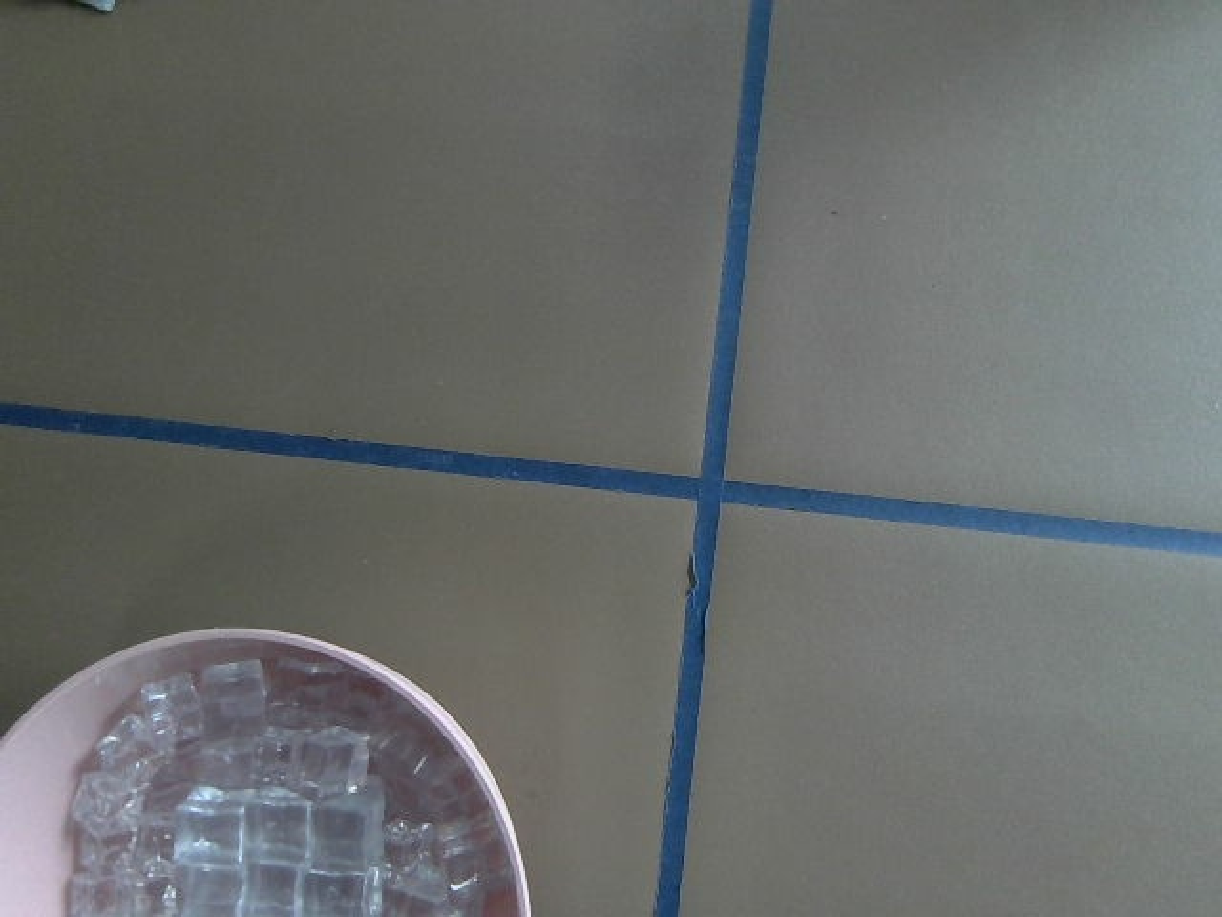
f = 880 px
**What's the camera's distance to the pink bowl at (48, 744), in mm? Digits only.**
315

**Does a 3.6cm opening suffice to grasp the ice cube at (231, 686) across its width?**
Yes.

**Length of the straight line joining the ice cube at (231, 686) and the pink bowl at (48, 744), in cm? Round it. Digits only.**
6

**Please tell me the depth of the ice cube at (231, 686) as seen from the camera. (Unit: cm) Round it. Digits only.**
34

